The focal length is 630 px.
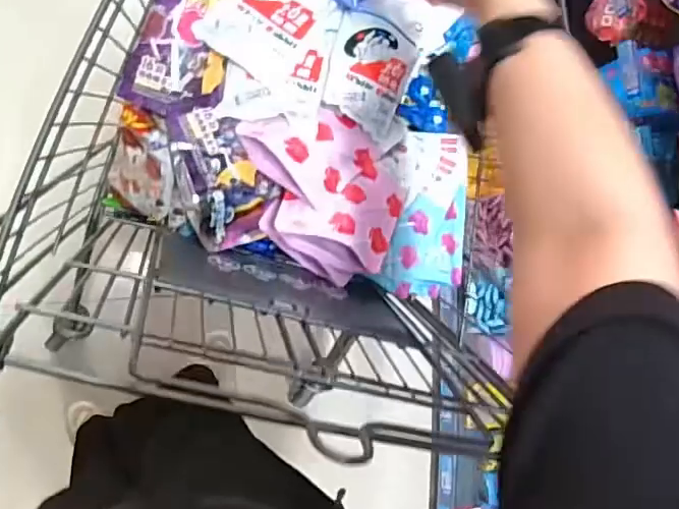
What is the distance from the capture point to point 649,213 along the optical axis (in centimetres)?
28.5

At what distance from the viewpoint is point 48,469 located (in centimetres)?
115.5

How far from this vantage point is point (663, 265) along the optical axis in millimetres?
270

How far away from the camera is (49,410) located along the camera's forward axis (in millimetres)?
1141

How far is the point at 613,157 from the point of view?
30.3 centimetres

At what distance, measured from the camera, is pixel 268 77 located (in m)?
0.660

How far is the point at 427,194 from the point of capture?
2.530ft
